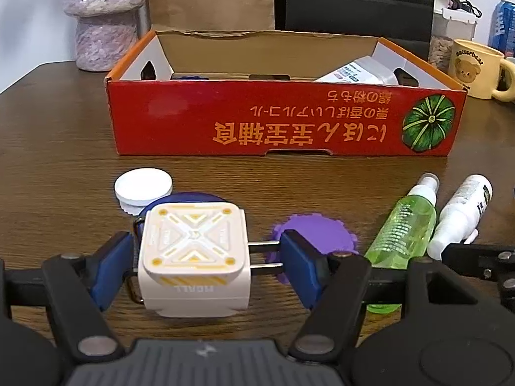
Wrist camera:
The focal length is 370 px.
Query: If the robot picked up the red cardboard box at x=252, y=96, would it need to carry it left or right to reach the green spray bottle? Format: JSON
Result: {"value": "right"}
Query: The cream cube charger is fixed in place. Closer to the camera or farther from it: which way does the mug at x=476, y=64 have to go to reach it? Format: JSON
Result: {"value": "closer"}
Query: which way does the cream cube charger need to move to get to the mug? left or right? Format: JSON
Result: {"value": "right"}
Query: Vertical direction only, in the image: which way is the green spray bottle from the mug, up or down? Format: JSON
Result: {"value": "down"}
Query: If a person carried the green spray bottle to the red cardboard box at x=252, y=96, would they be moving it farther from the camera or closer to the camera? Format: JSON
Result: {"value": "farther"}
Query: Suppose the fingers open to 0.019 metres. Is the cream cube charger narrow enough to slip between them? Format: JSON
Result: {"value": false}
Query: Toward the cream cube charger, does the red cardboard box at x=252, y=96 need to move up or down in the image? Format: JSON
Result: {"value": "down"}
